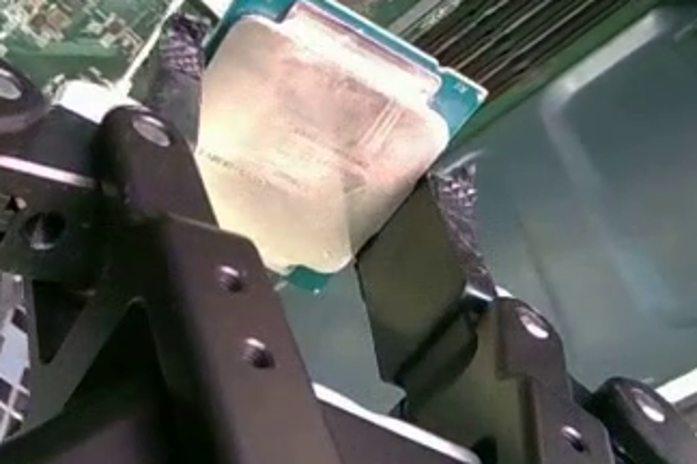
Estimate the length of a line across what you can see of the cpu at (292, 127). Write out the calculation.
Physical span ~ 4.2 cm
Opposite edges: (202, 74), (406, 195)
Apparent span = sqrt((406 - 202)**2 + (195 - 74)**2) = 237 px
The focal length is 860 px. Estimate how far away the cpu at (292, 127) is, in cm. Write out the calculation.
Depth = focal length * physical span / apparent span = 860 * 4.2 / 237 = 15.2 cm
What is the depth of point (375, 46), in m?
0.140
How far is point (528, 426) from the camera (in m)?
0.092
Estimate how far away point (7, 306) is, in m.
0.297
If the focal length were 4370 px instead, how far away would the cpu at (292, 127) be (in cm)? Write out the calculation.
Depth = focal length * physical span / apparent span = 4370 * 4.2 / 237 = 77.4 cm
